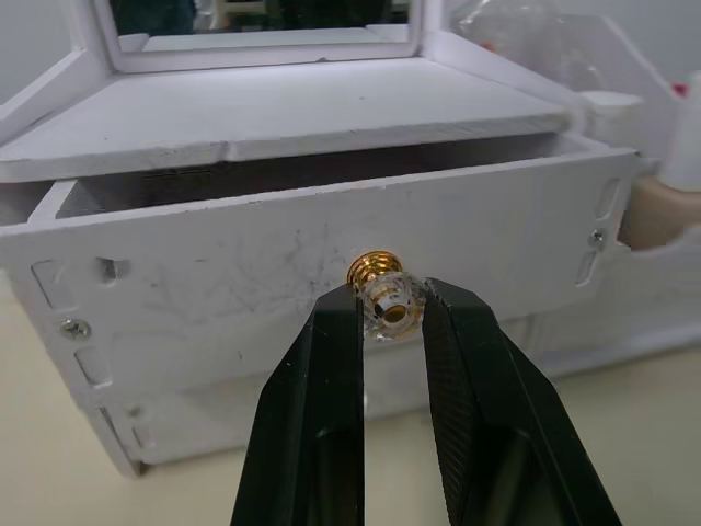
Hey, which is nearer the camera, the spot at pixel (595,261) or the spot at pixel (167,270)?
spot at pixel (167,270)
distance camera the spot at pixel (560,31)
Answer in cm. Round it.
27
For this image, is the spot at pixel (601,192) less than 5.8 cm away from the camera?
Nope
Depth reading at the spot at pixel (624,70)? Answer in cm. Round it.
23
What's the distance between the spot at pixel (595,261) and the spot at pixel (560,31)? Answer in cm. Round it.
21
